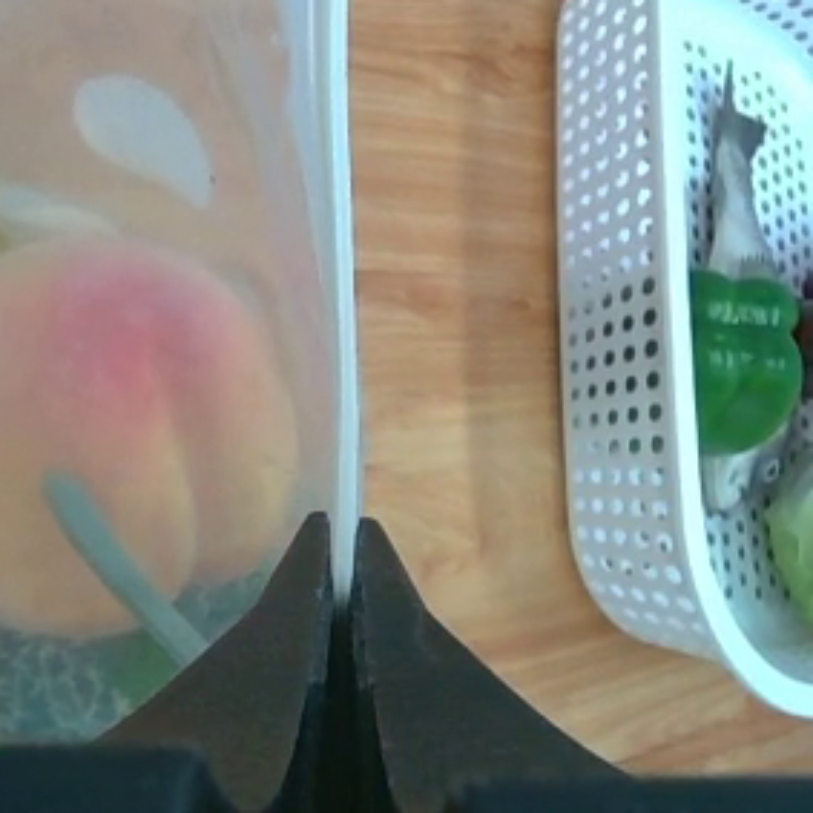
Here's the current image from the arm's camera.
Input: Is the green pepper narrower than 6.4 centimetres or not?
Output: yep
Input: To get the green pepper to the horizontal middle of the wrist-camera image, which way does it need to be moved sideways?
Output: left
